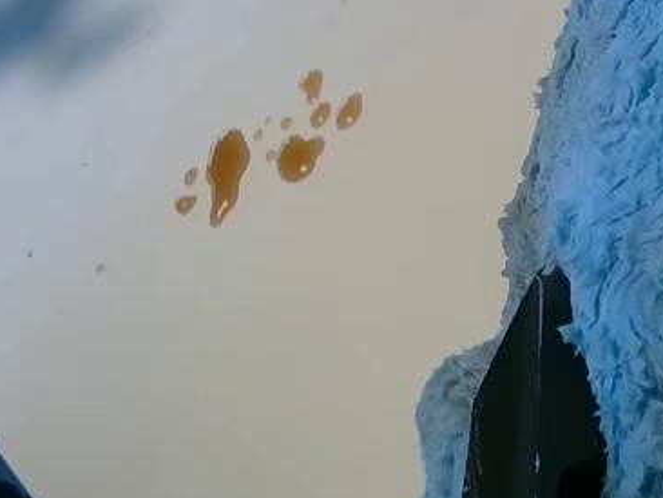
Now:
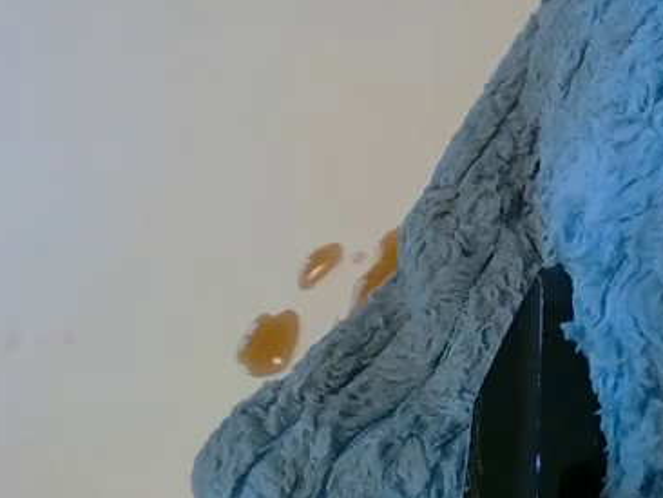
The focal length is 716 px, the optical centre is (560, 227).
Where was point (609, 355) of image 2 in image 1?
moved
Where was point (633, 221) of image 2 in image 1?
moved
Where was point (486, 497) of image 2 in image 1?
on the gripper
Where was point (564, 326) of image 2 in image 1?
on the gripper
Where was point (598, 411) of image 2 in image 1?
on the gripper
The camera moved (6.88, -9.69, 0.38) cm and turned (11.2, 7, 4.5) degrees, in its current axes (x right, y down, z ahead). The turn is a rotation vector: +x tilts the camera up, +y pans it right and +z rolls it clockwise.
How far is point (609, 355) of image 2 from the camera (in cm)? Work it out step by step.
Match in image 1: it moved, so can't triangulate
Estimated depth ≈ 8.0 cm
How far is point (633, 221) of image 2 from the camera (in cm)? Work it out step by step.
Match in image 1: it moved, so can't triangulate
Estimated depth ≈ 8.7 cm
